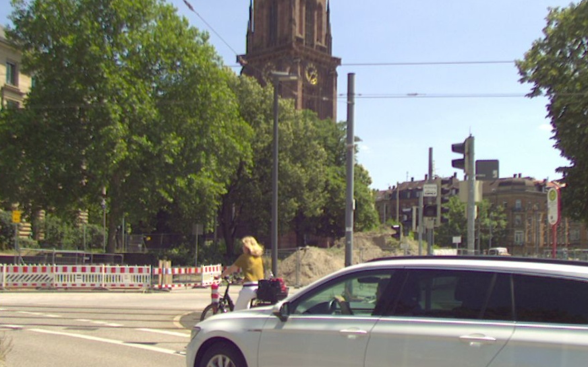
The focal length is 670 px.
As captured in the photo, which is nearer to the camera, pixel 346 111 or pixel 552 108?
pixel 346 111

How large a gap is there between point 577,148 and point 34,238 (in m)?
48.8

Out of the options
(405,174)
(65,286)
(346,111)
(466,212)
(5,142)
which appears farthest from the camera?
(5,142)

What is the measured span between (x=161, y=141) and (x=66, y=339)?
31.4 meters

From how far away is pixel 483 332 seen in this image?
441 cm

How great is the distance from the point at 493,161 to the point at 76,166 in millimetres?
35250

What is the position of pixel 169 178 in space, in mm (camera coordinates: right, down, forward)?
(-7997, -265, 42943)

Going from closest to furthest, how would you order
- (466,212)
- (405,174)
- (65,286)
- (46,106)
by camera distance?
(466,212) → (405,174) → (65,286) → (46,106)

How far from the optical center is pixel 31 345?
1036 cm

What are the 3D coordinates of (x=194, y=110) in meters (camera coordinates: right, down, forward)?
(-6.68, -4.65, 45.09)

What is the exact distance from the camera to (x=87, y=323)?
48.3 ft

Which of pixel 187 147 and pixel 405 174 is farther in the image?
pixel 187 147

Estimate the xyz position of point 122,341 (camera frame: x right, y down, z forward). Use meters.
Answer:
(-3.01, 2.68, 11.44)

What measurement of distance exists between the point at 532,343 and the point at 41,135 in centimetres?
4092

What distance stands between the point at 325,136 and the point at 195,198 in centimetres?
3623

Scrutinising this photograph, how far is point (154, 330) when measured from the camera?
44.7ft

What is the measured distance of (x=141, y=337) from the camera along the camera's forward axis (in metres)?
12.4

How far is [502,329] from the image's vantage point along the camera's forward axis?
438cm

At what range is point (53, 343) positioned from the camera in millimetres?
10746

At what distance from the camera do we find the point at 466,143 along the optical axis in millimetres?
11692

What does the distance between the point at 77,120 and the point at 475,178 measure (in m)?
39.0

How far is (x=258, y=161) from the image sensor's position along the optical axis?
5270 cm
